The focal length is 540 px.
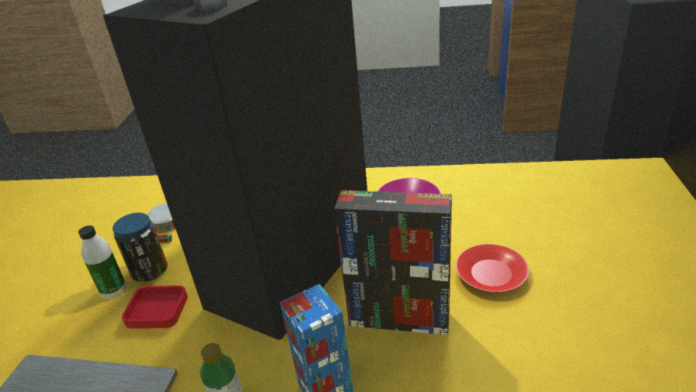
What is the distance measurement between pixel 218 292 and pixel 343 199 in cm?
33.0

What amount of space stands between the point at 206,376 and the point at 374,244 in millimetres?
334

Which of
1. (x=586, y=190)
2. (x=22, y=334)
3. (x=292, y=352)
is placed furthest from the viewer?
(x=586, y=190)

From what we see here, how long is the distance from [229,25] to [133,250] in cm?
60.6

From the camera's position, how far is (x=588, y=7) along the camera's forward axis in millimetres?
2008

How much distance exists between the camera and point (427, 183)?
4.496 feet

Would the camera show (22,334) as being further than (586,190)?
No

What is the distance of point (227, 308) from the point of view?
1049 millimetres

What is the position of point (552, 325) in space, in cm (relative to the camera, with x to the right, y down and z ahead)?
(37.3, 23.6, 98.8)

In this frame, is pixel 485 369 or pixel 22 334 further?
pixel 22 334

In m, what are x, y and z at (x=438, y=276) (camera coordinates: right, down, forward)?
(0.152, 0.135, 0.914)

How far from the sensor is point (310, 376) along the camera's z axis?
820mm

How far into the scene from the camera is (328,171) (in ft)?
3.416

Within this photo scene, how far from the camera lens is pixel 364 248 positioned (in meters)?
0.911

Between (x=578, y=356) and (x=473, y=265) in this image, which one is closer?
(x=578, y=356)

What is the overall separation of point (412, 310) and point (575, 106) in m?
1.568

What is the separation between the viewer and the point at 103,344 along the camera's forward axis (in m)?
1.048

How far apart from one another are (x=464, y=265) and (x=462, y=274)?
0.031 metres

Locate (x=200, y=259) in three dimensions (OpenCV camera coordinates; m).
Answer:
(-0.271, 0.117, 1.000)

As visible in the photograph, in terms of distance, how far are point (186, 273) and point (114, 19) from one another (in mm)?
606

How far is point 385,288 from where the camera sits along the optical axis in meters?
0.955

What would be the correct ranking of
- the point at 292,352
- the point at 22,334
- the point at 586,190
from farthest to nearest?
the point at 586,190 → the point at 22,334 → the point at 292,352

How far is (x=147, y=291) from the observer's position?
114.8 cm
